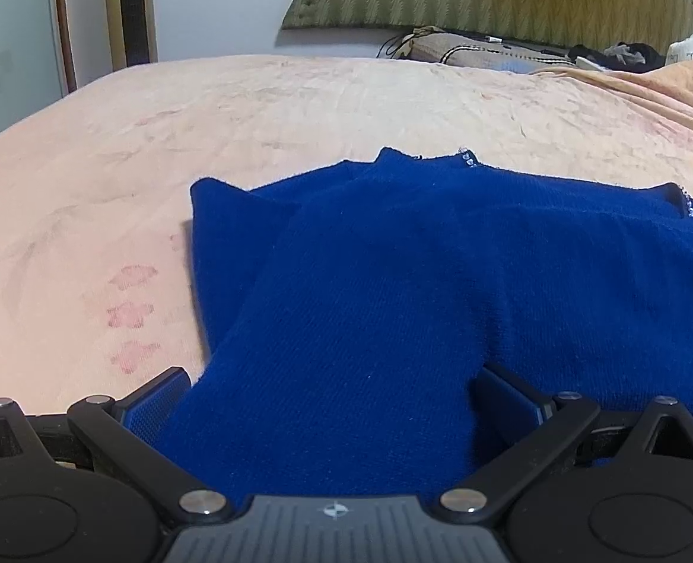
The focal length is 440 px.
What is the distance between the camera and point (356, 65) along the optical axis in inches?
21.54

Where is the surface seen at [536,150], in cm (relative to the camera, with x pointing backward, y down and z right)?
(-32.9, -10.5, 15.7)

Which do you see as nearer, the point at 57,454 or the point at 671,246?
the point at 57,454

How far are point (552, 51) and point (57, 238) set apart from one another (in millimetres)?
1475

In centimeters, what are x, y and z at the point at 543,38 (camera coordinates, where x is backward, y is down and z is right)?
(-128.6, -84.9, 70.6)

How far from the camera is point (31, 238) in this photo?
7.82 inches

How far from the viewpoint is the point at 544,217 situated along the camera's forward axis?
0.193 metres

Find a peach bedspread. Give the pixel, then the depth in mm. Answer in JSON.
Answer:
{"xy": [43, 238], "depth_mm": 198}

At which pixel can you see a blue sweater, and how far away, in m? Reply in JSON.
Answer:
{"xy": [488, 298], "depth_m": 0.158}

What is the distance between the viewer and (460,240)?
0.573 ft

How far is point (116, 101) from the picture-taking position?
1.353 feet

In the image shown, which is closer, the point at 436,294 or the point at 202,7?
the point at 436,294

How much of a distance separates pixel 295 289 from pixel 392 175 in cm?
11.0

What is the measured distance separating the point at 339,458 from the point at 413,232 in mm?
97

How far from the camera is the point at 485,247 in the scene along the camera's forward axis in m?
0.175

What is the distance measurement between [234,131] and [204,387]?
0.253m

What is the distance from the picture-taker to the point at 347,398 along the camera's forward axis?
5.09 inches

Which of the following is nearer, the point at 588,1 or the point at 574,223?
the point at 574,223

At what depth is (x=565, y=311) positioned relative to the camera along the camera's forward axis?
158 mm
